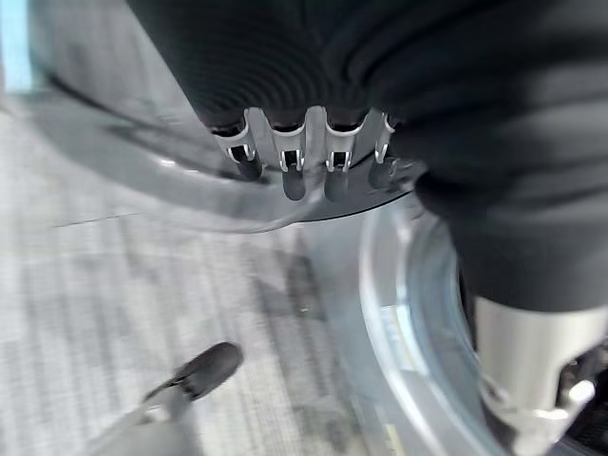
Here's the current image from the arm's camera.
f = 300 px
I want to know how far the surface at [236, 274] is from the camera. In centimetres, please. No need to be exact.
about 59cm
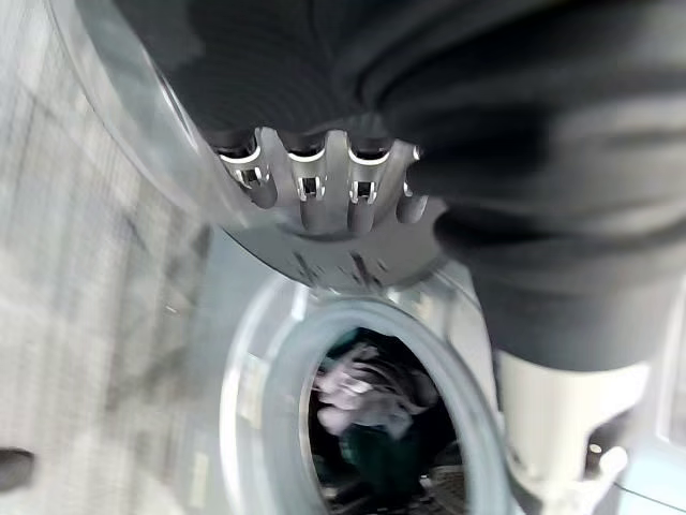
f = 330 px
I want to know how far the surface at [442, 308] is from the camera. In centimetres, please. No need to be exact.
about 33cm
